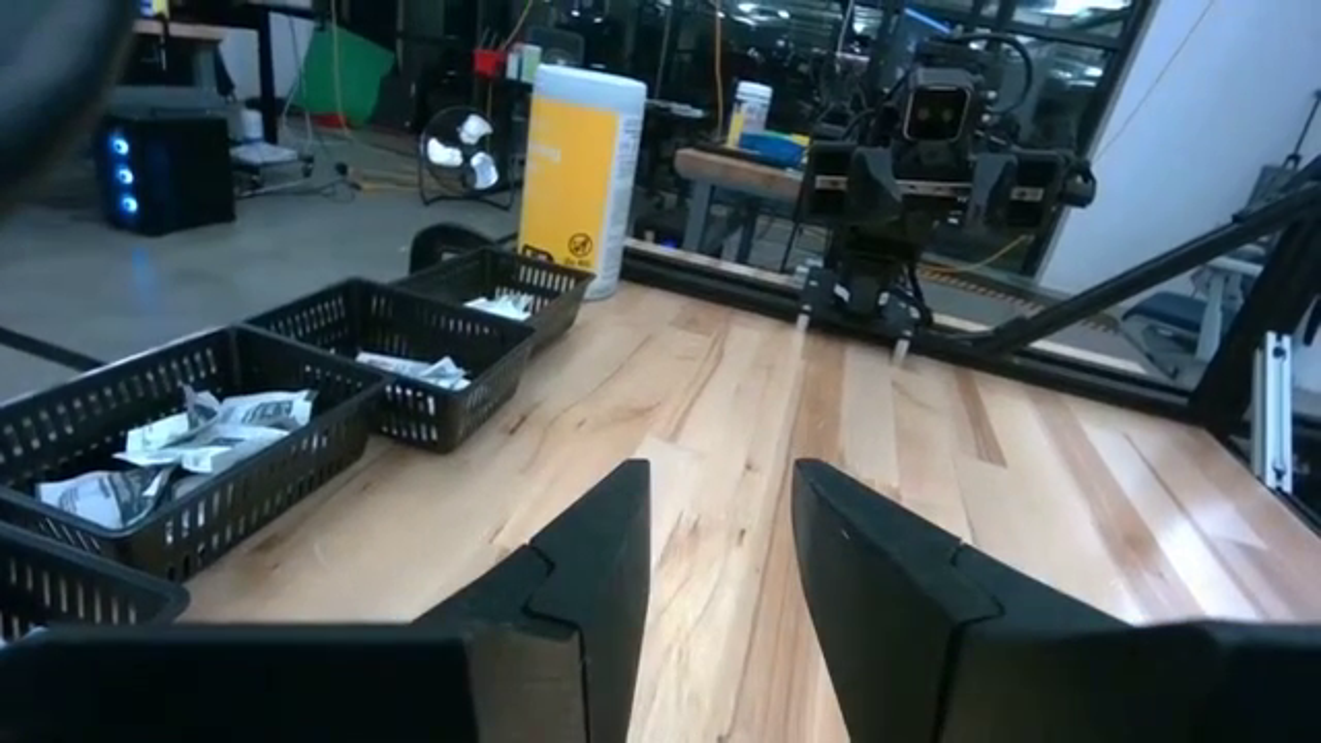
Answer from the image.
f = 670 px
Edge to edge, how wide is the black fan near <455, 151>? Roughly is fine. approx. 41 cm
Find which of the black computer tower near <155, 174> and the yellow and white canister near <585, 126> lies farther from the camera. the black computer tower
